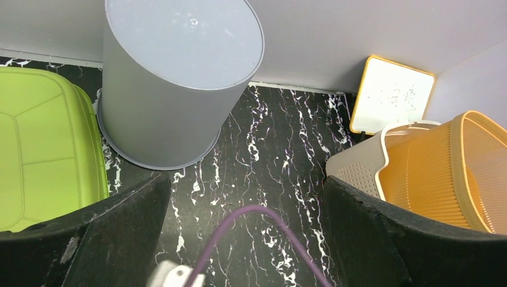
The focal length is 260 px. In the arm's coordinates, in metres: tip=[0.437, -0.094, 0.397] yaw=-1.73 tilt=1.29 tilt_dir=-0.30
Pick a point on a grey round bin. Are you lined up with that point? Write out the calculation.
Grey round bin: pixel (183, 46)
Spot straight below the gripper: (156, 226)
Offset right in the picture ≈ -0.030 m, ignoring height (the point only appears right of the landing spot because of the viewpoint)
Offset up in the picture ≈ 0.178 m
Picture right, in the arm's axes = (cos(yaw), sin(yaw)) = (cos(-1.73), sin(-1.73)) = (-0.159, -0.987)
Picture up, in the arm's axes = (-sin(yaw), cos(yaw)) = (0.987, -0.159)
Move = offset right · picture right + offset up · picture up = -0.030 · (-0.159, -0.987) + 0.178 · (0.987, -0.159) = (0.180, 0.001) m
Goal = tip + move = (0.437, -0.094) + (0.180, 0.001) = (0.617, -0.093) m
Length of the move = √(0.180² + 0.001²) = 0.180 m
Lined up (within 0.02 m)? 0.180 ≥ 0.02, so no
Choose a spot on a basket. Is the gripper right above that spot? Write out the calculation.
Basket: pixel (442, 177)
Spot straight below the gripper: (156, 226)
Offset right in the picture ≈ 0.405 m
Offset up in the picture ≈ 0.073 m
Picture right, in the arm's axes = (cos(yaw), sin(yaw)) = (cos(-1.73), sin(-1.73)) = (-0.159, -0.987)
Picture up, in the arm's axes = (-sin(yaw), cos(yaw)) = (0.987, -0.159)
Move = offset right · picture right + offset up · picture up = 0.405 · (-0.159, -0.987) + 0.073 · (0.987, -0.159) = (0.008, -0.411) m
Goal = tip + move = (0.437, -0.094) + (0.008, -0.411) = (0.445, -0.505) m
Length of the move = √(0.008² + (-0.411)²) = 0.411 m
Lined up (within 0.02 m)? 0.411 ≥ 0.02, so no
